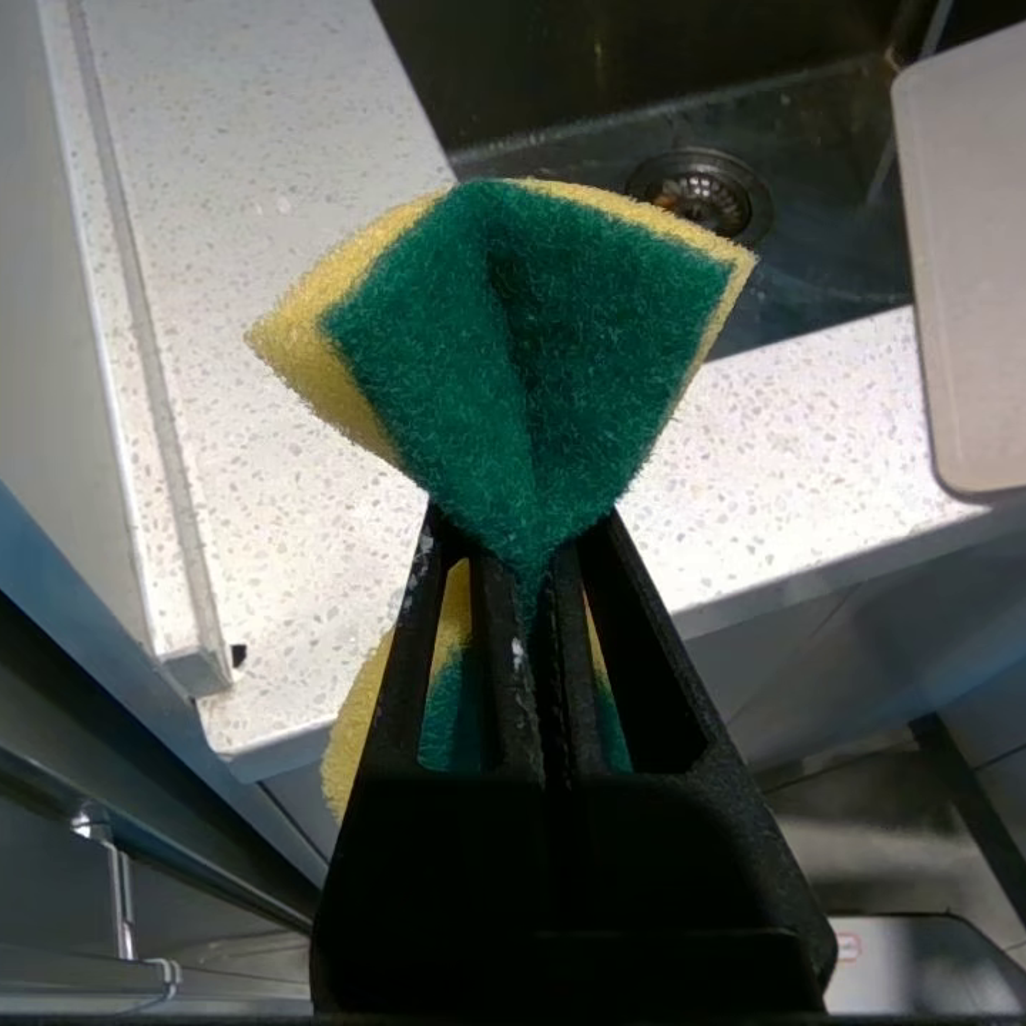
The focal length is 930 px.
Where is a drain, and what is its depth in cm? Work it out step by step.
Location: (697, 183)
Opposite edges: (646, 160), (771, 215)
Span in the image = √((771 − 646)² + (215 − 160)²) = 137 px
Physical span ≈ 11.3 cm
Distance from the camera = focal length × physical span ÷ span in the image = 930 × 11.3 ÷ 137 = 76.7 cm
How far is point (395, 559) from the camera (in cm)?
34.9
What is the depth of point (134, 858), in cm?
37.8
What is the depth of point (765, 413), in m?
0.376
